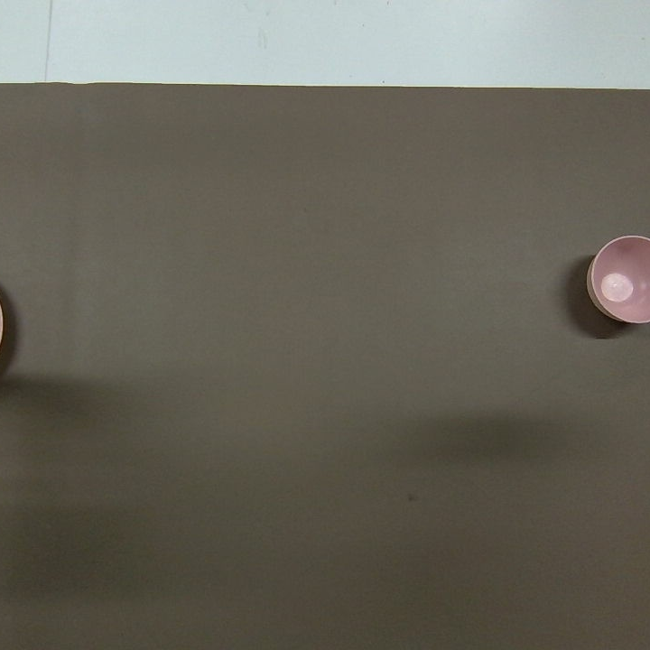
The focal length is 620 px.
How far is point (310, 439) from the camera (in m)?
0.861
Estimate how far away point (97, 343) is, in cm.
87.3
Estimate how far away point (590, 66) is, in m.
0.943
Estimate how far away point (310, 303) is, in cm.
88.7
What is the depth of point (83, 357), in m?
0.870
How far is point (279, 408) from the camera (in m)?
0.863
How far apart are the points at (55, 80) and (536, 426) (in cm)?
86.4
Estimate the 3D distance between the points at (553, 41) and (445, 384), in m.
0.555
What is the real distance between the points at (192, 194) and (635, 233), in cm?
64.5
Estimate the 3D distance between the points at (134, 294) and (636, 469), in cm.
74.4
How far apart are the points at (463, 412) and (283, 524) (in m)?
0.295
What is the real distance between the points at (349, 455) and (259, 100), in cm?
53.9
